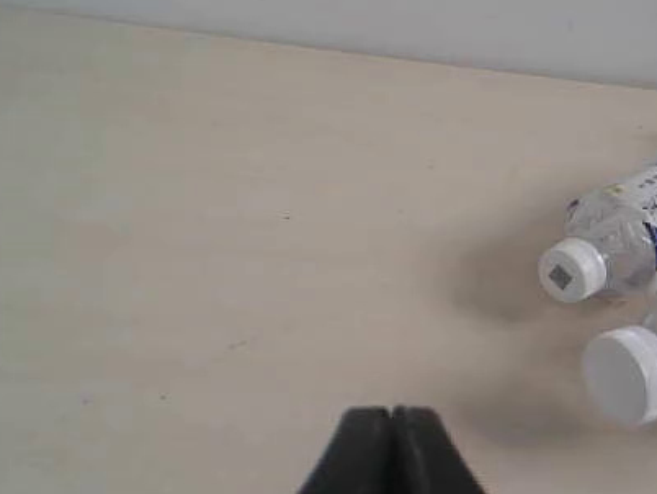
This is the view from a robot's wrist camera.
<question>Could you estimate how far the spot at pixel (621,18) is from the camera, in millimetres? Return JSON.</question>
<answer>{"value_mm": 650}</answer>
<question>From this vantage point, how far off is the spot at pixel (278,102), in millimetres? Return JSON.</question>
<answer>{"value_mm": 582}</answer>
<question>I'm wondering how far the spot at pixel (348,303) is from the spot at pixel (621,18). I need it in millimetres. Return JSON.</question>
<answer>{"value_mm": 397}</answer>
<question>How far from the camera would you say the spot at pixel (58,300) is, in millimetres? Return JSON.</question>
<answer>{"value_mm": 391}</answer>
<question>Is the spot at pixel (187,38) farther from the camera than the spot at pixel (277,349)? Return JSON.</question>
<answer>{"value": true}</answer>
